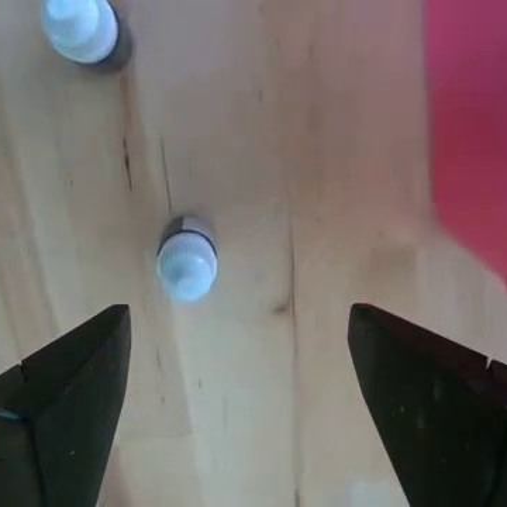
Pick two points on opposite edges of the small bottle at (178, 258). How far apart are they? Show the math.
Actual span ≈ 1.7 cm
Endpoints: (157, 258), (216, 258)
Apparent span = 216 − 157 = 59 px
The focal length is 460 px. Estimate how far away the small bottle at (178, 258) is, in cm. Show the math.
Depth = focal length × actual span ÷ apparent span = 460 × 1.7 ÷ 59 = 13.3 cm
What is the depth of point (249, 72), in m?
0.15
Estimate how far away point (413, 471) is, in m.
0.09
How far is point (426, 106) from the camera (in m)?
0.15
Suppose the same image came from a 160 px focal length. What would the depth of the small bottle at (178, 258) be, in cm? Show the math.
Depth = focal length × actual span ÷ apparent span = 160 × 1.7 ÷ 59 = 4.6 cm
